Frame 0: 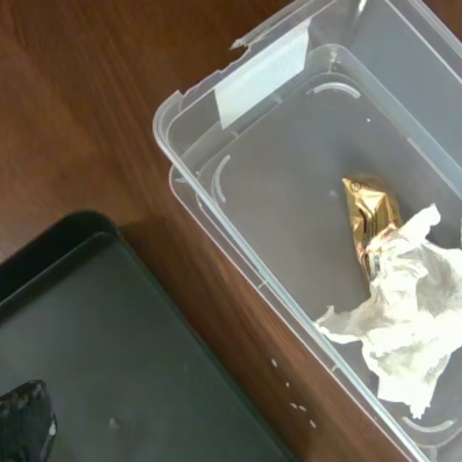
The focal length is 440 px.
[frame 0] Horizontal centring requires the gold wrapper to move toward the left.
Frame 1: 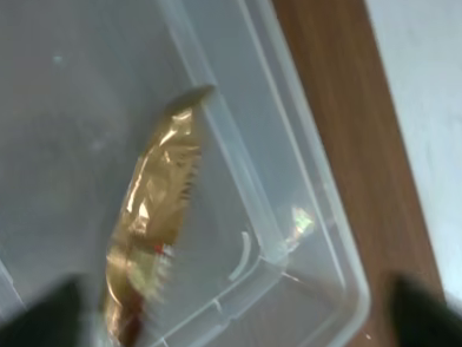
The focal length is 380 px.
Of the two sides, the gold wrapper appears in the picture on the left.
